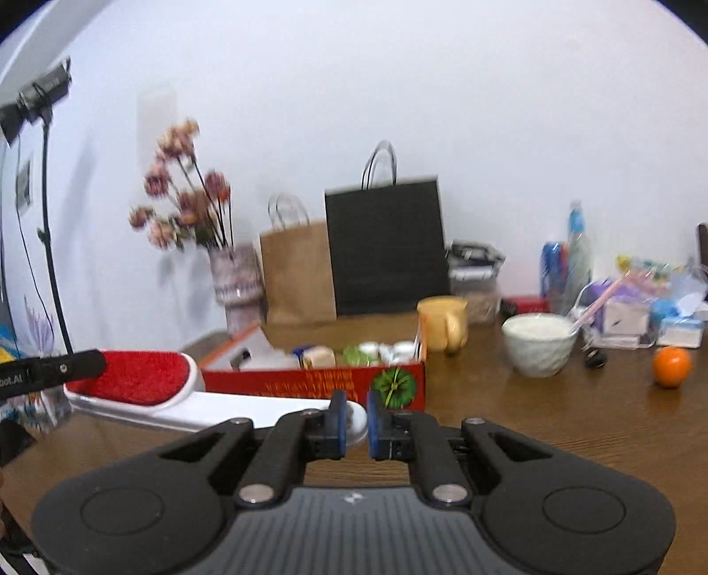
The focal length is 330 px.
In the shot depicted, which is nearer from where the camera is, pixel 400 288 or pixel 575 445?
pixel 575 445

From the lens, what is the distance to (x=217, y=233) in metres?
0.785

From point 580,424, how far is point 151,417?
16.13 inches

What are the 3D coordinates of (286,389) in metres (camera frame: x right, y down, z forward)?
(-0.090, 0.092, 0.418)

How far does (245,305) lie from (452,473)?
823mm

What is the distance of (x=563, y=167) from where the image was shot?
628 mm

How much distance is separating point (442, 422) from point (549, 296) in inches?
18.32

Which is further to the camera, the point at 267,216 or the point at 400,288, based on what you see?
the point at 267,216

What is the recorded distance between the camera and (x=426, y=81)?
0.645 meters

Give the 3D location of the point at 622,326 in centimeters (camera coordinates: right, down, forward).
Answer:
(46.9, 1.1, 44.0)

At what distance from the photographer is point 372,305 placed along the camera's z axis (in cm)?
73.0

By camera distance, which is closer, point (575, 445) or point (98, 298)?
point (575, 445)

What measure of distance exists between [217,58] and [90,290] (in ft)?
3.596

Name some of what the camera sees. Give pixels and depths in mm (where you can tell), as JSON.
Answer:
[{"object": "red cardboard box", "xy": [319, 382], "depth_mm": 407}, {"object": "white handle", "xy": [248, 408]}, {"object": "yellow mug", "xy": [444, 322], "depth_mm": 565}]

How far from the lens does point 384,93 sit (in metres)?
0.680

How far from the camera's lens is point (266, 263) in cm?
84.4

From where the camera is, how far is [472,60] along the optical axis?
0.596 metres

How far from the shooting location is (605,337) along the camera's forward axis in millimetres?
460
